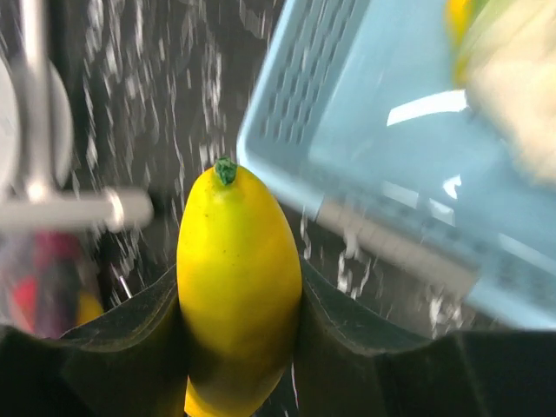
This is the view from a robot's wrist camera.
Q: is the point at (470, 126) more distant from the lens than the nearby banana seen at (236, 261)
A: yes
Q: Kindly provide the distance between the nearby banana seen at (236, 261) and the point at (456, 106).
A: 208 mm
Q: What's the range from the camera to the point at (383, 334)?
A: 74 mm
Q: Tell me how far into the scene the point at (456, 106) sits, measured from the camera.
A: 241 mm
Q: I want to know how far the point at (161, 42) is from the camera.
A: 363 mm
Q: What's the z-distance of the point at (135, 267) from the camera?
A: 406 mm
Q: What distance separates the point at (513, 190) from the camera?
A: 231 mm
